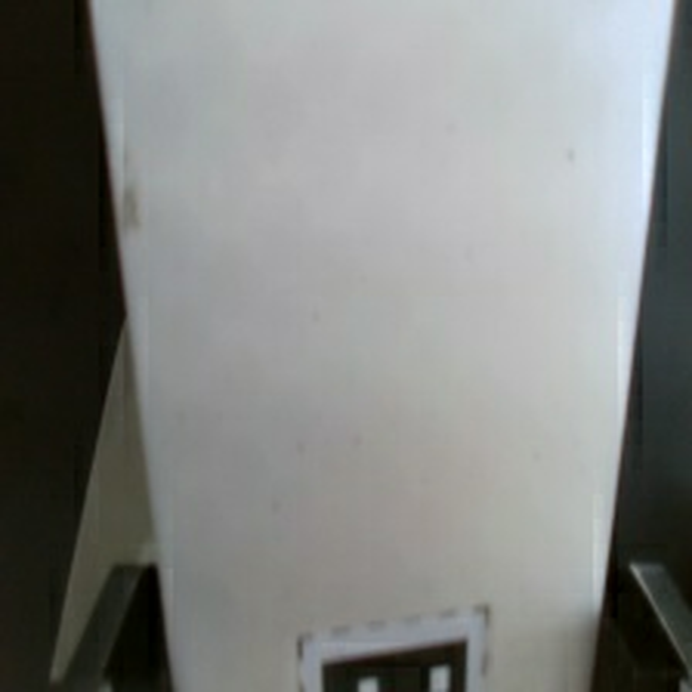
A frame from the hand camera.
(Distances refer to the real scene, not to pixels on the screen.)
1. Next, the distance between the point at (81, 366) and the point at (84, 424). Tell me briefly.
It comes to 1.6cm.
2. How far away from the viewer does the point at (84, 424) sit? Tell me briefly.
Somewhere near 21.7cm.
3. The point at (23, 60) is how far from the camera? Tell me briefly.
That's 18.2cm.
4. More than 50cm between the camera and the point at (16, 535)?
No.
